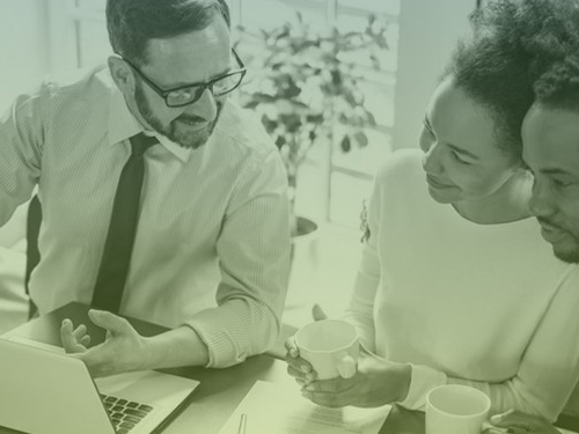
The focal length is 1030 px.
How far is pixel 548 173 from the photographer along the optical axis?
1.47 m

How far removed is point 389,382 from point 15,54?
3.12ft

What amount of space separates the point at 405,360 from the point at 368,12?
0.61 metres

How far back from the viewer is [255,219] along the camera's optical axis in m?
1.87

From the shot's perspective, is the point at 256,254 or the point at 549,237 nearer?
the point at 549,237

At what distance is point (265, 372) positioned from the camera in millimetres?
1744

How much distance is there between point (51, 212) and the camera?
199cm

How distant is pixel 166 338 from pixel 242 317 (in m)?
0.16

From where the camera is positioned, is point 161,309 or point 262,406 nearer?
point 262,406

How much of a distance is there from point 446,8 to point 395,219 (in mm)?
391

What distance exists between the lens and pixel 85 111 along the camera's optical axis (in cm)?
194

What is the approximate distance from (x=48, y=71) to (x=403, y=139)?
71cm

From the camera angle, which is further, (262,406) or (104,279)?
(104,279)

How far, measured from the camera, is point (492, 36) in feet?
4.87

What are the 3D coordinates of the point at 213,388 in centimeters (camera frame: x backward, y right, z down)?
(-170, -13, 28)

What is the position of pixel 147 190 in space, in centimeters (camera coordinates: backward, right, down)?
(-193, -26, -5)

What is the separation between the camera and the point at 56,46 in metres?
1.94

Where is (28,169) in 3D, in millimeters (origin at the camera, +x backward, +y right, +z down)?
(-1977, -499, -91)

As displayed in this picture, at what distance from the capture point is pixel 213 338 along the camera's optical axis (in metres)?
1.75

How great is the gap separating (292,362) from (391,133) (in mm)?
410

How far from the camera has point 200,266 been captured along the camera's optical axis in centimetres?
194
